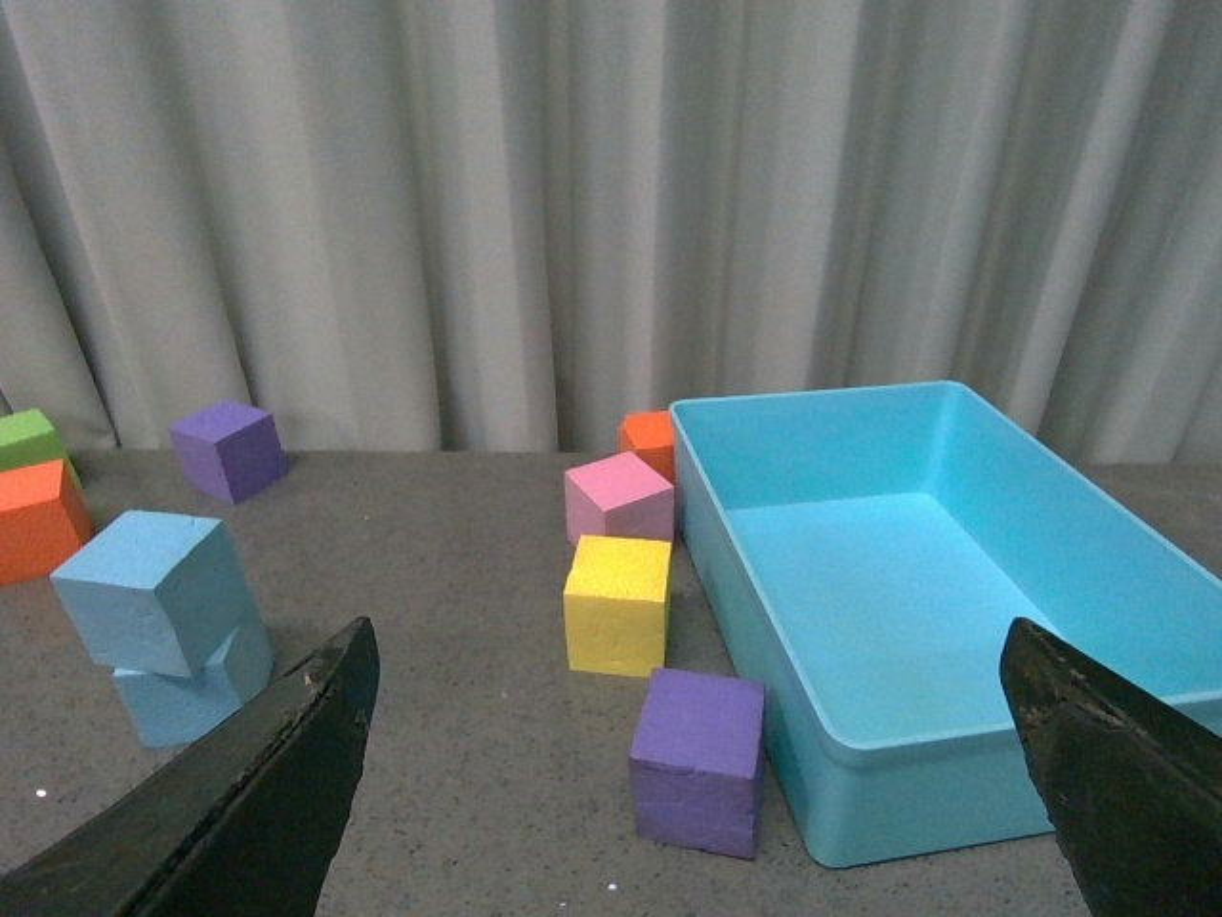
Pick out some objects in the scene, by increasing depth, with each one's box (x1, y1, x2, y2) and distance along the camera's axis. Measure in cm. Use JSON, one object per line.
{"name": "purple cube", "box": [628, 669, 766, 860], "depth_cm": 34.0}
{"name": "light blue cube", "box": [52, 510, 262, 678], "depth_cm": 36.5}
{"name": "light blue cube", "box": [113, 623, 273, 747], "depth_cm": 41.2}
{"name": "yellow cube", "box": [563, 535, 672, 676], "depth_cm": 43.9}
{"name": "pink cube", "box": [565, 453, 674, 544], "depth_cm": 53.4}
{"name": "orange cube", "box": [0, 458, 94, 585], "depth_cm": 54.8}
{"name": "blue plastic bin", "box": [672, 382, 1222, 867], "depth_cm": 56.6}
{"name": "gray curtain", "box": [0, 0, 1222, 460], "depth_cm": 60.6}
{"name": "orange cube", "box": [619, 411, 676, 483], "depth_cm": 61.3}
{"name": "green cube", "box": [0, 409, 80, 485], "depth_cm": 61.7}
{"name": "purple cube", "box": [170, 401, 288, 504], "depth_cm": 62.6}

